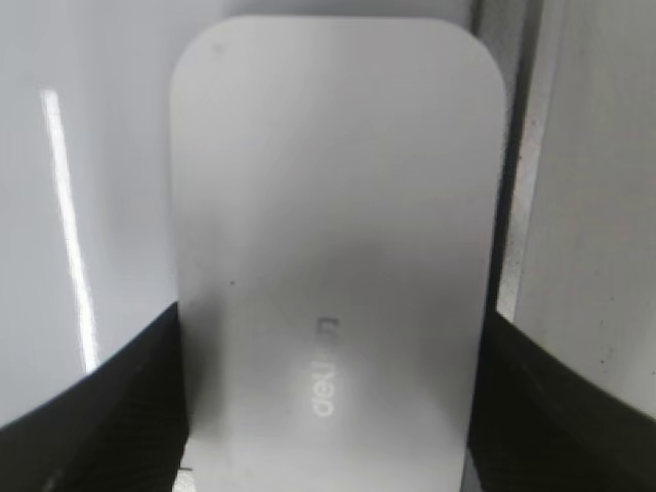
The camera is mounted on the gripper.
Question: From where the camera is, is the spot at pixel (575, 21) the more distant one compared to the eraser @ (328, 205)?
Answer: yes

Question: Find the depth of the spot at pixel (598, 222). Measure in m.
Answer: 0.132 meters

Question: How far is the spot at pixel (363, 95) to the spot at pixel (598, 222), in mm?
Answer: 80 millimeters

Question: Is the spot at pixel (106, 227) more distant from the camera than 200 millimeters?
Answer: no

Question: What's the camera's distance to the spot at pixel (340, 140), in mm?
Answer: 91 millimeters

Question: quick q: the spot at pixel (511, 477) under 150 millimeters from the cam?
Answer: yes

